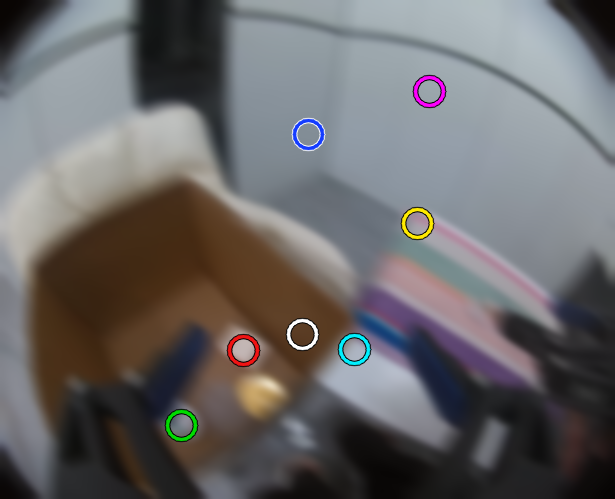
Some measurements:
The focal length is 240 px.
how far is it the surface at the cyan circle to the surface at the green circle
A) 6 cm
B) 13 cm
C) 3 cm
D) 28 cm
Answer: D)
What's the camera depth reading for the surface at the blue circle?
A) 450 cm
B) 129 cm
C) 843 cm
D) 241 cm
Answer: B)
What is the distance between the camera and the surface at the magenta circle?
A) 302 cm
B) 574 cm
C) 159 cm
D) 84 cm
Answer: D)
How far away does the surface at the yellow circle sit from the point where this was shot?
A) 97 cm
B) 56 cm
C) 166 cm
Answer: B)
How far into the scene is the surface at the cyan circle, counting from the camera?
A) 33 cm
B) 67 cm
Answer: A)
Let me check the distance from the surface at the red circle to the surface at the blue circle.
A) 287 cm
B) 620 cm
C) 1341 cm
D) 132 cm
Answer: D)
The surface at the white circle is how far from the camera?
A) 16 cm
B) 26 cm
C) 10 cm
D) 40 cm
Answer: B)
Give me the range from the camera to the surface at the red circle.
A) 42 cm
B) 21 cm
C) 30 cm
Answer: C)
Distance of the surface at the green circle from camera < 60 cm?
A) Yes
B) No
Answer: A)
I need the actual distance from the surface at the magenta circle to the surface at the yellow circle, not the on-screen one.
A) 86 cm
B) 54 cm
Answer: A)
